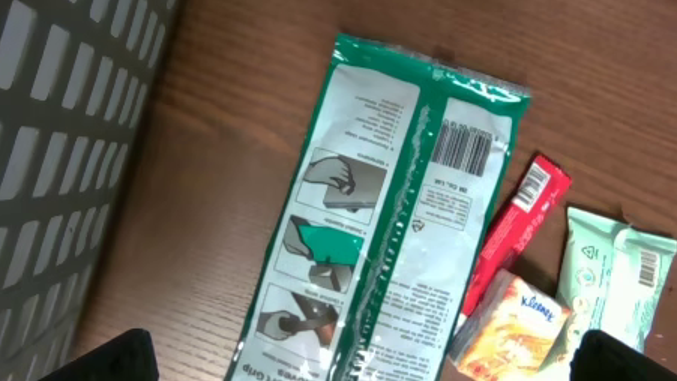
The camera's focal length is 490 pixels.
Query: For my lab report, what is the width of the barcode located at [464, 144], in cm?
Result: about 3.4cm
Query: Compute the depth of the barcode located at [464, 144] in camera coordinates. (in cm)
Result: about 32.8cm
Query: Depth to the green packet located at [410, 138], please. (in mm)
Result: about 326mm
